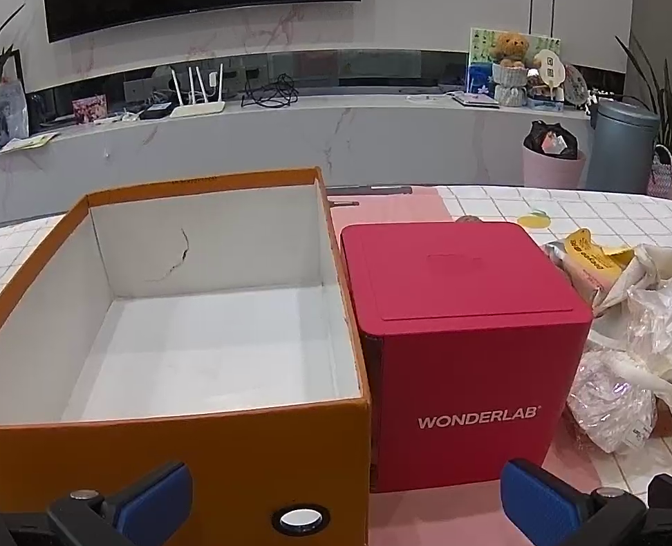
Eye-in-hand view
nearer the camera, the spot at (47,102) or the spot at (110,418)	the spot at (110,418)
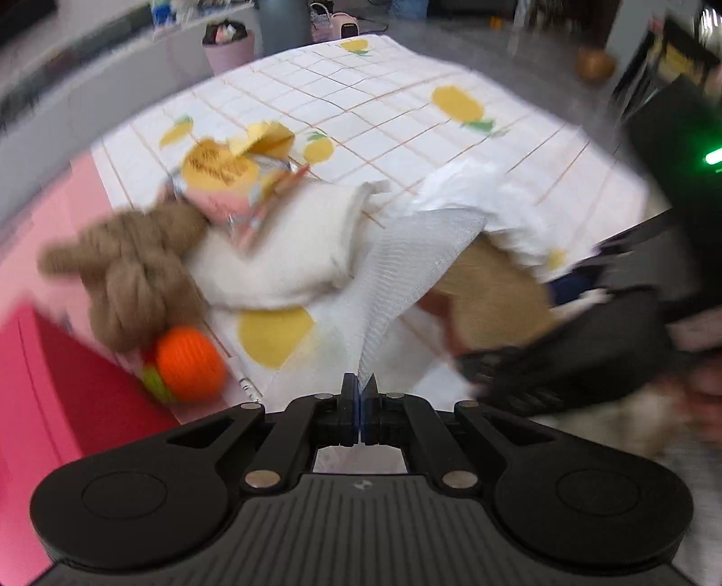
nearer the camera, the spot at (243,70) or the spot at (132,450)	the spot at (132,450)
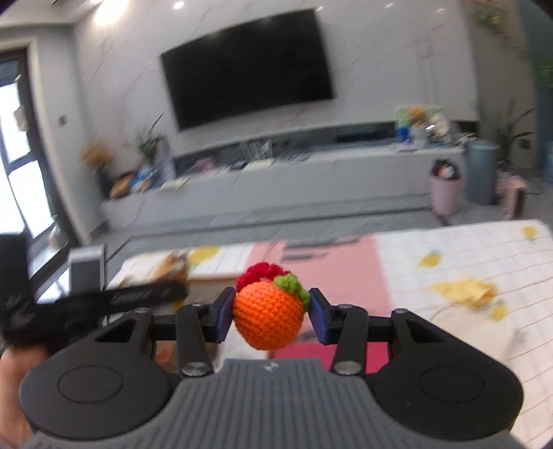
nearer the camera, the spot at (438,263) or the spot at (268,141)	the spot at (438,263)
